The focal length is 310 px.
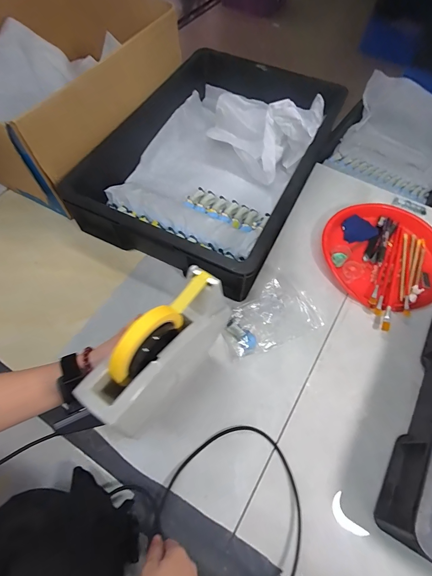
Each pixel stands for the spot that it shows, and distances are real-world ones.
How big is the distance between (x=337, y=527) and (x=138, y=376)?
14.26 inches

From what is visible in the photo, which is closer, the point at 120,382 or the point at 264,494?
the point at 120,382

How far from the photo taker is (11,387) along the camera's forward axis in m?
0.37

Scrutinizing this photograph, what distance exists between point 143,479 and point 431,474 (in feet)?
1.26

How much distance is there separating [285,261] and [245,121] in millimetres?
362

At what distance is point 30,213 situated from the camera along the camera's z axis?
2.198ft

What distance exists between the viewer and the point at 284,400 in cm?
51.7

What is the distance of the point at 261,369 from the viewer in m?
0.54

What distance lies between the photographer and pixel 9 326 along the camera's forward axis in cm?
57.8

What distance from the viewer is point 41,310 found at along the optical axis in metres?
0.59

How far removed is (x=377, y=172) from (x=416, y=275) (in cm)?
58.7

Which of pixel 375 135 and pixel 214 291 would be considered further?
pixel 375 135

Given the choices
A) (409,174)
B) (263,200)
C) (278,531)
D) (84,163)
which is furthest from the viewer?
(409,174)

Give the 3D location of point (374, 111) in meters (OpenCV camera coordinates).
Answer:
(0.576, -0.639, 1.119)

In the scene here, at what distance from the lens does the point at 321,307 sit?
23.42 inches

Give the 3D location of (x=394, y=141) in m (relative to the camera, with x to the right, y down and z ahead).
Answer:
(0.656, -0.537, 1.131)

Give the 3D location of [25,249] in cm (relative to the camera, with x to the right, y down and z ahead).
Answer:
(-38.8, -7.8, 62.9)

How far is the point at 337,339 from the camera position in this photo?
1.863 feet

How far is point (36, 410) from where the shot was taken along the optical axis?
378 millimetres

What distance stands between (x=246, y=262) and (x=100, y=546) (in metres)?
0.44

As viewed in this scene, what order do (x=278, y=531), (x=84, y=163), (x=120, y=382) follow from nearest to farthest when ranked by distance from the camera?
(x=120, y=382) → (x=278, y=531) → (x=84, y=163)

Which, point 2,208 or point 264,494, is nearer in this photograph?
point 264,494

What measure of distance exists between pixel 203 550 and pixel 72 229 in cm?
60.8
